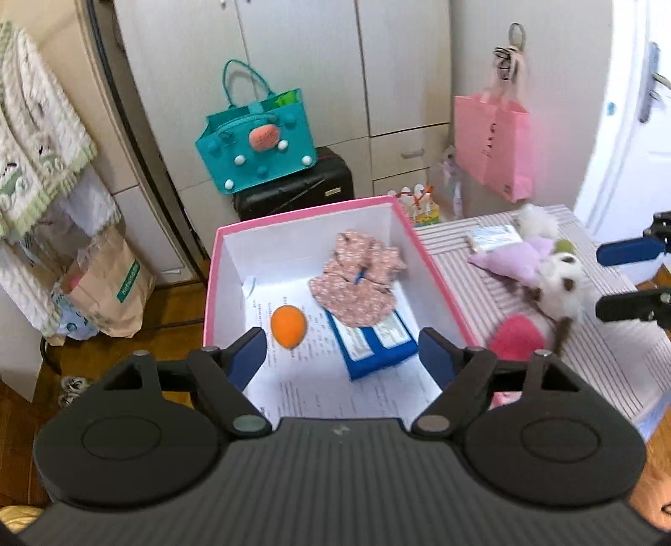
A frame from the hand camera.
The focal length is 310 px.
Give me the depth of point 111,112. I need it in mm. Around 778 millimetres
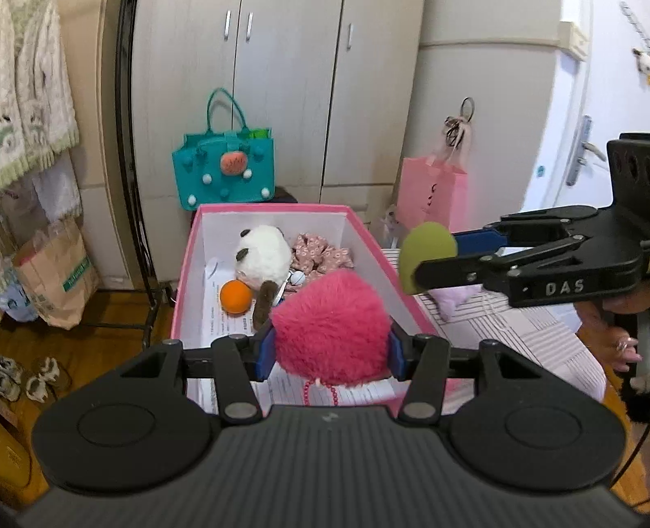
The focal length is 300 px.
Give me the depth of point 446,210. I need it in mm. Around 880 millimetres
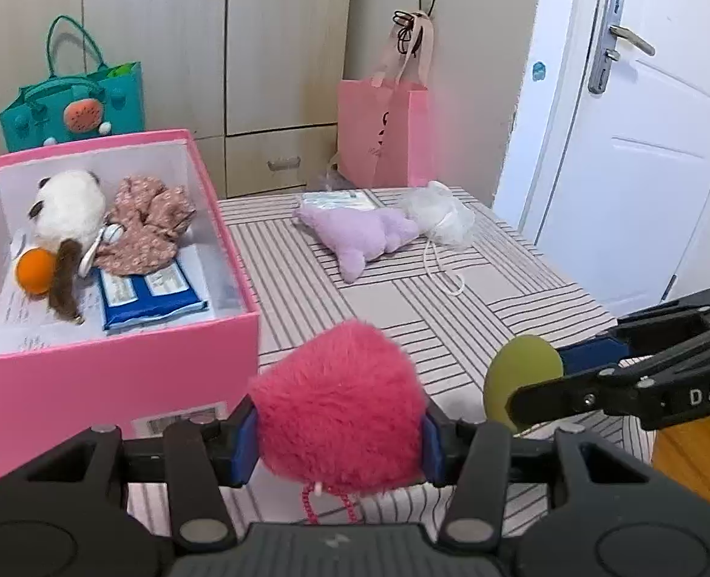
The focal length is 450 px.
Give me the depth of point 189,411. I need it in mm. Around 210 millimetres
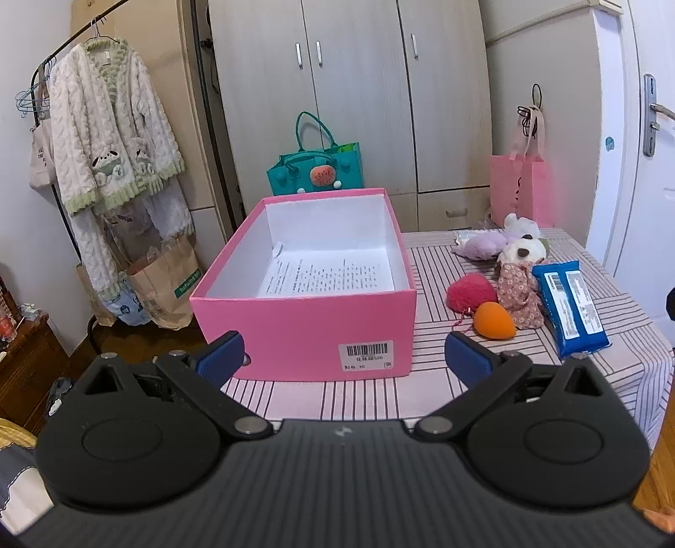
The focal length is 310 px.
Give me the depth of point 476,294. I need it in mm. Around 358 millimetres
